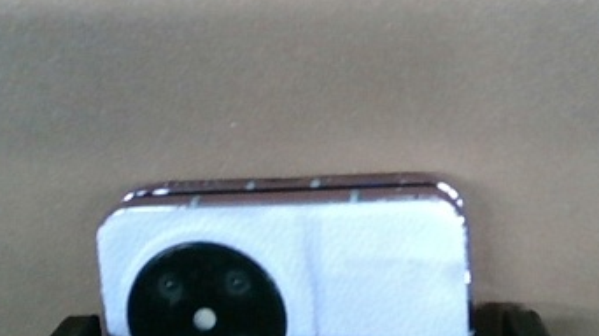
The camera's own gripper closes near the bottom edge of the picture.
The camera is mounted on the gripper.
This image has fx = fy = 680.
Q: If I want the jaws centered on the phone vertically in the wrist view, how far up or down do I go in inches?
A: 0.7 inches up.
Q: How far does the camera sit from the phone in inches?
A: That's 5.1 inches.
